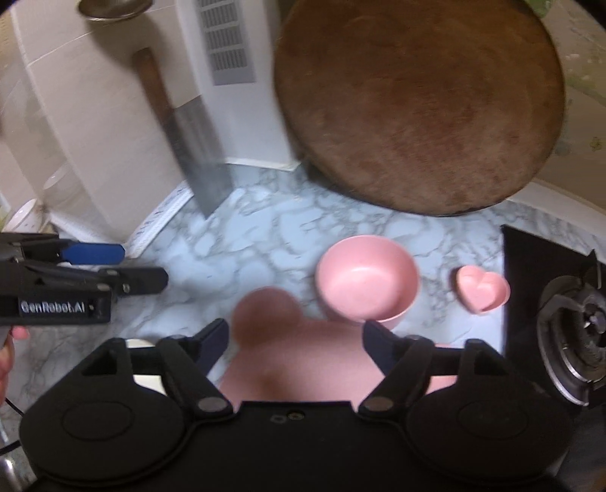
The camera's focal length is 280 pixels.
Query: Is the surface at column 335, row 301 nearer the camera than the surface at column 326, row 187, or is it the reverse?
Result: The surface at column 335, row 301.
Query: Please verify whether the lens is less than 80 centimeters from the surface at column 455, row 204. Answer yes or no.
Result: Yes.
Query: what is distance between the surface at column 239, row 278 and the surface at column 143, row 359
Result: About 30.2 centimeters, straight-line.
Query: Compared with the surface at column 143, row 359, is the surface at column 302, row 281 farther from the camera? Answer yes or no.
Result: Yes.
Query: how far away is the surface at column 239, row 278 from the camera in this shot
Result: Close to 37.9 centimeters.
Query: At what distance from the camera does the surface at column 211, row 439 appear?
Result: Roughly 4.6 centimeters.
Query: Taking depth into account, what's the distance between the surface at column 455, row 204 and the surface at column 326, row 187?
Result: Straight line: 22.2 centimeters.
